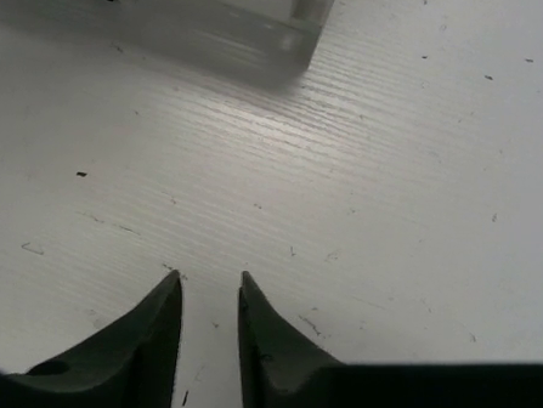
- 3D distance between the surface at (78,105) and the surface at (331,188): 14.5 centimetres
- the surface at (335,35)–the surface at (305,200) distance: 8.8 centimetres
- the surface at (128,213) depth estimate: 25.7 centimetres
- the surface at (522,261)–the surface at (128,213) distance: 21.5 centimetres
- camera-to-surface at (305,200) distance: 26.0 centimetres
- measured depth of the surface at (522,261): 26.4 centimetres
